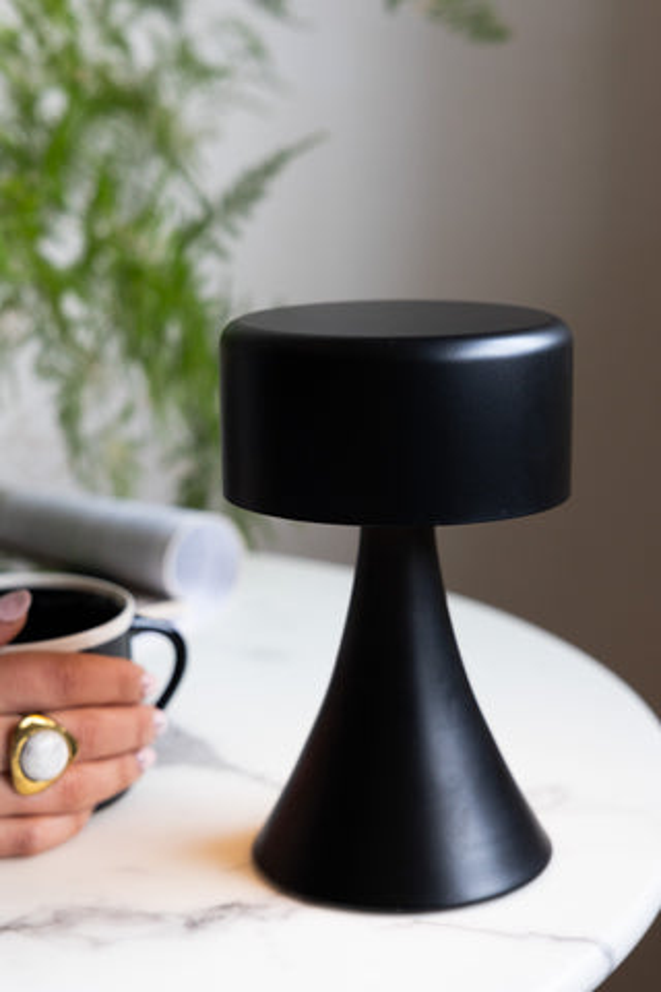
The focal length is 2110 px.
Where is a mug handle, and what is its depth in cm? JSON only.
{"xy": [178, 652], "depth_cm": 84.2}
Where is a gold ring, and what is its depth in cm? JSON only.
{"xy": [40, 753], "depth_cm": 77.4}
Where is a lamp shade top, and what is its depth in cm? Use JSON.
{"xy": [395, 412], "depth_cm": 66.6}
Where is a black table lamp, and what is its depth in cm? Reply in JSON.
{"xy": [399, 654], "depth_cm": 72.5}
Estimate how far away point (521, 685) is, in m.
0.951
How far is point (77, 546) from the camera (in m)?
1.093
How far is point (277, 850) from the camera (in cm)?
74.4
